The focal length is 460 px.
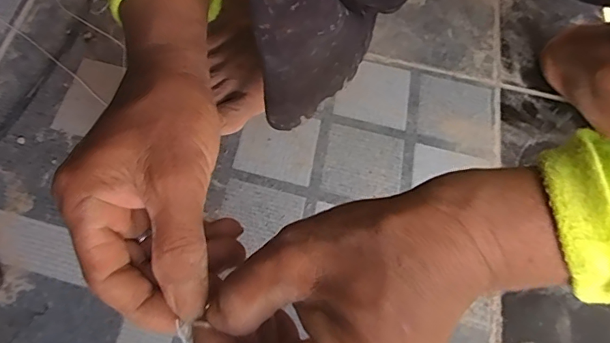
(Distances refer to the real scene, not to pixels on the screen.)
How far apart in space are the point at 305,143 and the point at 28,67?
28.3 cm

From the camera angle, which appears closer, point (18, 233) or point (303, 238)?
point (303, 238)

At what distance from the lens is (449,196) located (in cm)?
19.9

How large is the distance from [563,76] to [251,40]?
297 millimetres

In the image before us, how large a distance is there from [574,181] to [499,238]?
0.03 m

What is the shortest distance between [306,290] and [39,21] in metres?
0.43

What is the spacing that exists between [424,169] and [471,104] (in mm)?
91

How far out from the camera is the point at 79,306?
0.35 metres

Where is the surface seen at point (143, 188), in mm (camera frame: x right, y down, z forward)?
(-72, 8, 198)

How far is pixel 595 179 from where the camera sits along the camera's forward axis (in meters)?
0.19

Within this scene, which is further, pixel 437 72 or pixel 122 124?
pixel 437 72

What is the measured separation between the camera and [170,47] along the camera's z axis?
0.22m

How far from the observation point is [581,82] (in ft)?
1.51

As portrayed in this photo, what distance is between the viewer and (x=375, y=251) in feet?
0.60

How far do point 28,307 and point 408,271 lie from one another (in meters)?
0.31

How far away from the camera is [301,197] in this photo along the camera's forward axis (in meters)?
0.42

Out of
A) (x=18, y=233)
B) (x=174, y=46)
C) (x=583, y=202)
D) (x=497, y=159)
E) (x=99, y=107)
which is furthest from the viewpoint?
(x=497, y=159)

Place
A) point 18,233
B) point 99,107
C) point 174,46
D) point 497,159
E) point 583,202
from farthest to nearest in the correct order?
point 497,159 > point 99,107 > point 18,233 > point 174,46 > point 583,202

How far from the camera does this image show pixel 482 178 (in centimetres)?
20.2

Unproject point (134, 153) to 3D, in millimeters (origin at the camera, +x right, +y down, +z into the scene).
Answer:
(-75, -8, 195)

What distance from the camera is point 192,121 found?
204 mm

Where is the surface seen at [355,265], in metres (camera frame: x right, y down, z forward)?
(0.017, 0.034, 0.180)

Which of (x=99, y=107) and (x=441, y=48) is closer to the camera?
(x=99, y=107)
